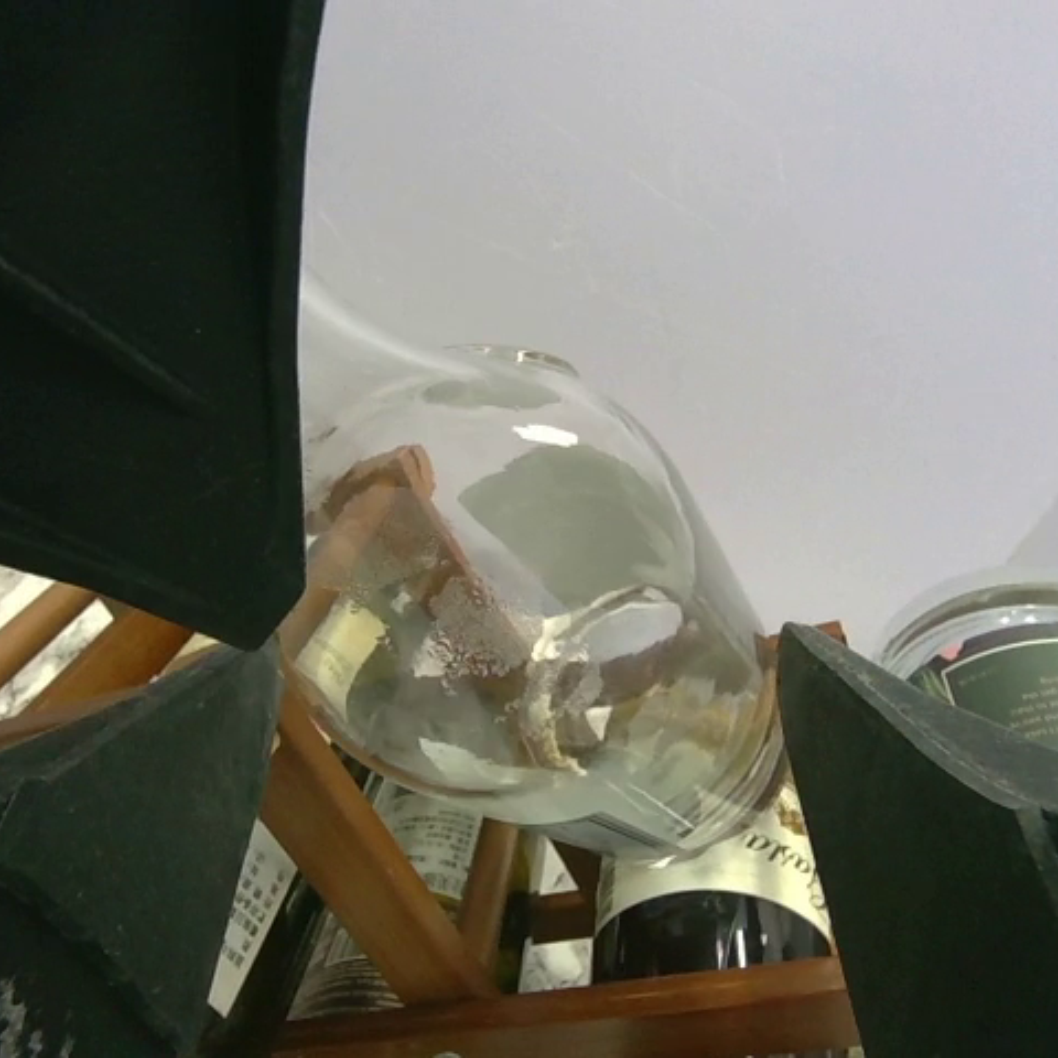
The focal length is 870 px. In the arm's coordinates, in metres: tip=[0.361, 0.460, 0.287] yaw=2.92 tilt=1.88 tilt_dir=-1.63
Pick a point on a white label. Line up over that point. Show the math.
White label: pixel (267, 876)
Going straight down, the gripper lands at: (460, 764)
Gap right in the picture ≈ -0.024 m
Gap up in the picture ≈ 0.011 m (measured in the arm's xy plane; from this camera angle, the point appears below the landing spot)
Picture right, in the arm's axes = (cos(yaw), sin(yaw)) = (cos(2.92), sin(2.92)) = (-0.976, 0.220)
Picture up, in the arm's axes = (-sin(yaw), cos(yaw)) = (-0.220, -0.976)
Move = gap right × picture right + gap up × picture up = -0.024 × (-0.976, 0.220) + 0.011 × (-0.220, -0.976) = (0.021, -0.016) m
New position = tip + move = (0.361, 0.460) + (0.021, -0.016) = (0.382, 0.444) m
Length of the move = √(0.021² + (-0.016)²) = 0.026 m
Lined up before the move (within 0.02 m)? 0.026 ≥ 0.02, so no
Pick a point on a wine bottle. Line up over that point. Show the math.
Wine bottle: pixel (737, 904)
Going straight down, the gripper lands at: (460, 764)
Gap right in the picture ≈ 0.103 m
Gap up in the picture ≈ 0.041 m (measured in the arm's xy plane; from this camera angle, the point appears below the landing spot)
Picture right, in the arm's axes = (cos(yaw), sin(yaw)) = (cos(2.92), sin(2.92)) = (-0.976, 0.220)
Picture up, in the arm's axes = (-sin(yaw), cos(yaw)) = (-0.220, -0.976)
Move = gap right × picture right + gap up × picture up = 0.103 × (-0.976, 0.220) + 0.041 × (-0.220, -0.976) = (-0.110, -0.017) m
New position = tip + move = (0.361, 0.460) + (-0.110, -0.017) = (0.251, 0.443) m
Length of the move = √((-0.110)² + (-0.017)²) = 0.111 m
Lined up before the move (within 0.02 m)? 0.111 ≥ 0.02, so no
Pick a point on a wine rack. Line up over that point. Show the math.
Wine rack: pixel (785, 1008)
Going straight down, the gripper lands at: (460, 764)
Gap right in the picture ≈ 0.085 m
Gap up in the picture ≈ -0.012 m
Picture right, in the arm's axes = (cos(yaw), sin(yaw)) = (cos(2.92), sin(2.92)) = (-0.976, 0.220)
Picture up, in the arm's axes = (-sin(yaw), cos(yaw)) = (-0.220, -0.976)
Move = gap right × picture right + gap up × picture up = 0.085 × (-0.976, 0.220) + (-0.012) × (-0.220, -0.976) = (-0.080, 0.030) m
New position = tip + move = (0.361, 0.460) + (-0.080, 0.030) = (0.281, 0.490) m
Length of the move = √((-0.080)² + 0.030²) = 0.085 m
Lined up before the move (within 0.02 m)? 0.085 ≥ 0.02, so no
